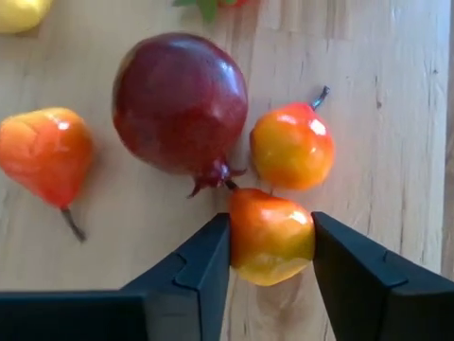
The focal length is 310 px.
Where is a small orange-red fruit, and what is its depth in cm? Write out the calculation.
Pixel: (270, 236)
Edges: (271, 196), (271, 285)
Apparent span = 285 - 196 = 89 px
True span ≈ 2.8 cm
Depth = focal length · true span / apparent span = 310 · 2.8 / 89 = 9.8 cm
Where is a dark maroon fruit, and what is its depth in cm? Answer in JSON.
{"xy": [181, 102], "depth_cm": 8.5}
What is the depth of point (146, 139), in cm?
8.9
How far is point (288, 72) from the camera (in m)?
0.134
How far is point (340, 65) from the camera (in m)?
0.135
